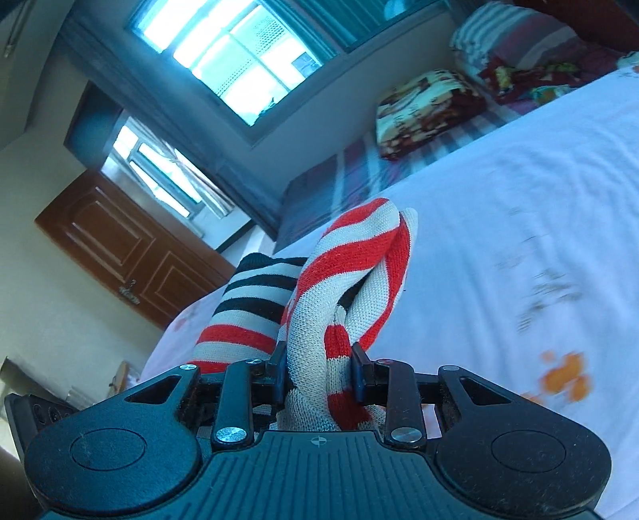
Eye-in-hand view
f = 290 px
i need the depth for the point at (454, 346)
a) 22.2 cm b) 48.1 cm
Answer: a) 22.2 cm
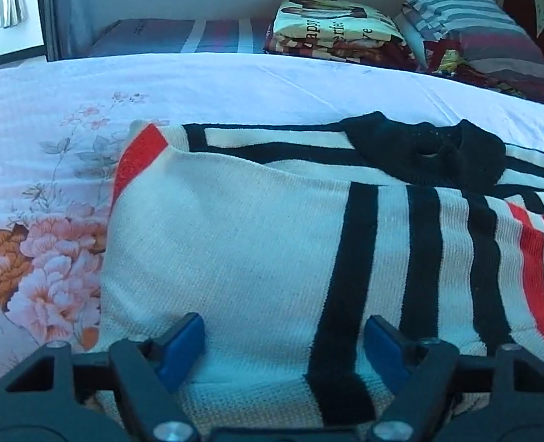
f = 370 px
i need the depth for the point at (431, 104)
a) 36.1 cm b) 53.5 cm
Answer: a) 36.1 cm
